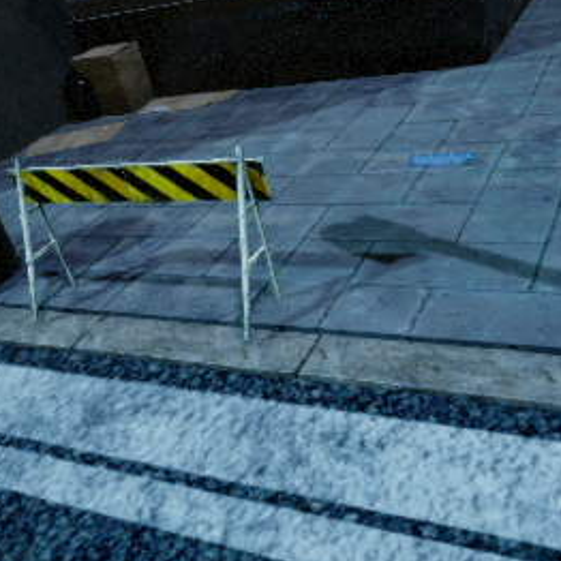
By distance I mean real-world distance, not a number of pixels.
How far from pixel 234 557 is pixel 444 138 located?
3.29 meters

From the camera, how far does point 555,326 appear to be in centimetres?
262

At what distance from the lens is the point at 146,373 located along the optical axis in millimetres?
3119

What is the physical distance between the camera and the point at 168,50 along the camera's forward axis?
692 cm

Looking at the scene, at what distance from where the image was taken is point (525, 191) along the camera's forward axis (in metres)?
3.65

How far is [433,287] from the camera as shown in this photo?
3.05 meters

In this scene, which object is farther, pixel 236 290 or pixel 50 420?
pixel 236 290

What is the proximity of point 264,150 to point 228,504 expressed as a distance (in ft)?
10.9

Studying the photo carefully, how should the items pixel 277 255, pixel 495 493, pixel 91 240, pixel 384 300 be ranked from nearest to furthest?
pixel 495 493 → pixel 384 300 → pixel 277 255 → pixel 91 240

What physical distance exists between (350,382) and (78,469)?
1113 mm

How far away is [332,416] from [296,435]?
0.17 meters

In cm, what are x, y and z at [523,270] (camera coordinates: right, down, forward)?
(107, -3, 300)

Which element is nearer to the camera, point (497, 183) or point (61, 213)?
point (497, 183)

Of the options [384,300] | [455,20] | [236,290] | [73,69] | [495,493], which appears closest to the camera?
[495,493]

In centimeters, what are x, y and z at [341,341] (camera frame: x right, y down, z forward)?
(26, 27, 290)

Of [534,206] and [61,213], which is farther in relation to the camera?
[61,213]

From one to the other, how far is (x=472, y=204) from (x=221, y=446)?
77.1 inches

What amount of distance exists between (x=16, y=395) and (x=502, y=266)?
2.30 meters

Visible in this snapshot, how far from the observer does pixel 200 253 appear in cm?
390

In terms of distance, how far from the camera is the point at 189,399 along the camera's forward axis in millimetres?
2880

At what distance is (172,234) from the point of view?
4220 millimetres

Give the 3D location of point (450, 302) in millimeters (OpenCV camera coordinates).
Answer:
(731, 110, 2916)

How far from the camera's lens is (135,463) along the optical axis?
2.56 metres
